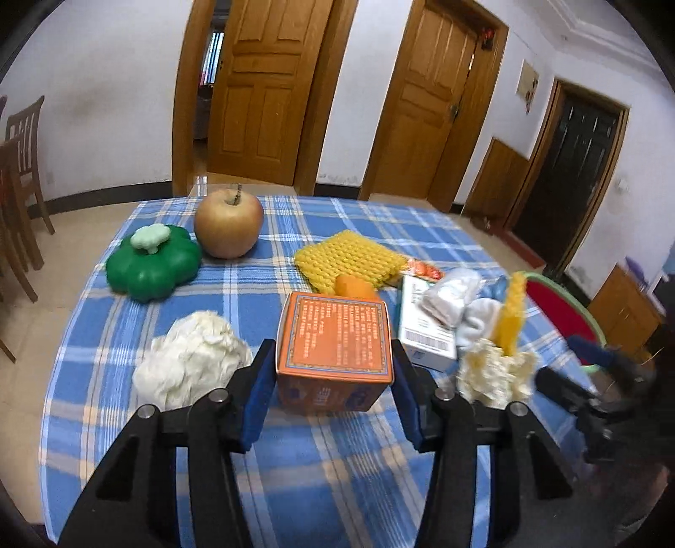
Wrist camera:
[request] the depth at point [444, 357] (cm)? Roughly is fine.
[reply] 18
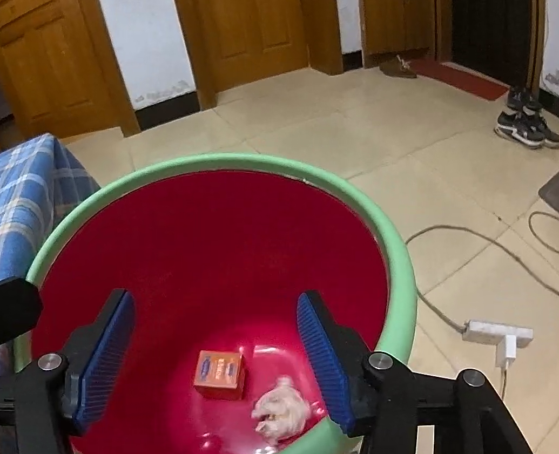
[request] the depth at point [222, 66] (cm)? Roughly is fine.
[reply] 186
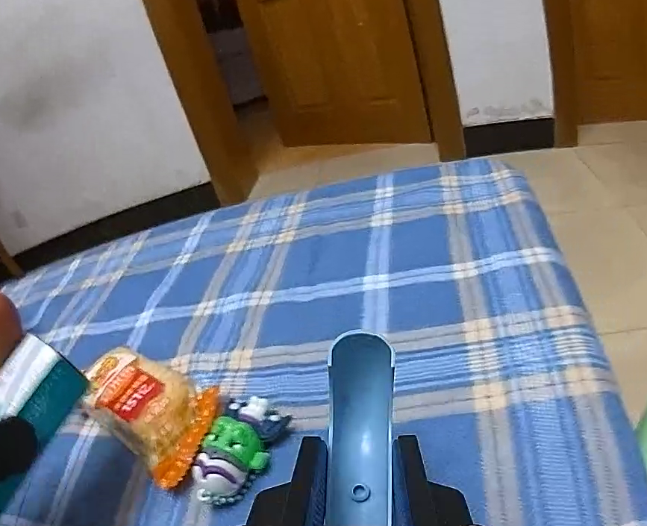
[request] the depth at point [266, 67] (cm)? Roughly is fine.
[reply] 204
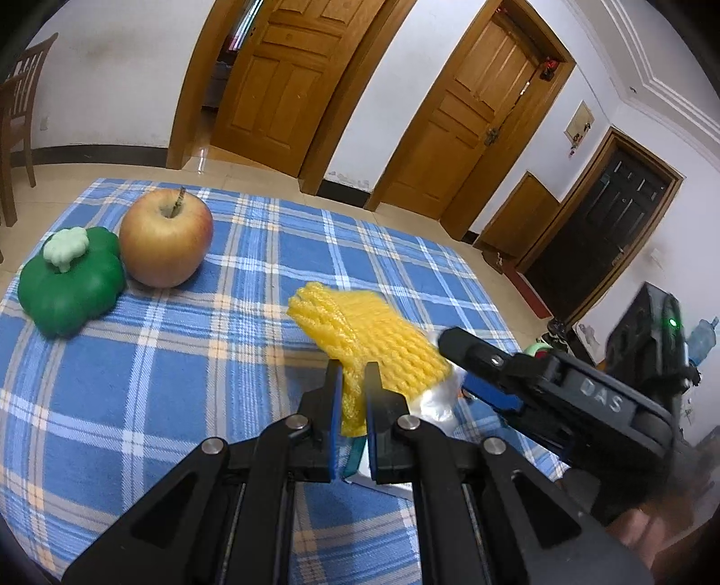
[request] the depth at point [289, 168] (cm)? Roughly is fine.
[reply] 171
